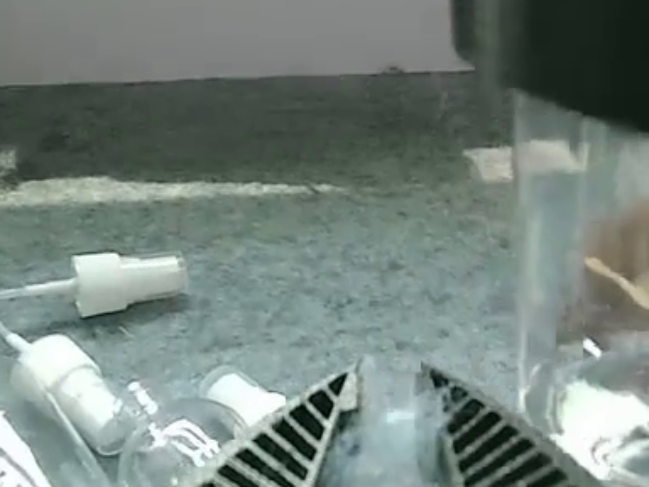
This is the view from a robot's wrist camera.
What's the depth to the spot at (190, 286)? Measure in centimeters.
32.0
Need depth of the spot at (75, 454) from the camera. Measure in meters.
0.249
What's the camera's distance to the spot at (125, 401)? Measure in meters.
0.268
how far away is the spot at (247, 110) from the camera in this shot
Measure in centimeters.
44.7
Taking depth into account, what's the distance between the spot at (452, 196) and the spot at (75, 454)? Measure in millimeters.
223
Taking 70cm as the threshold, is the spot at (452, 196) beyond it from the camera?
No.
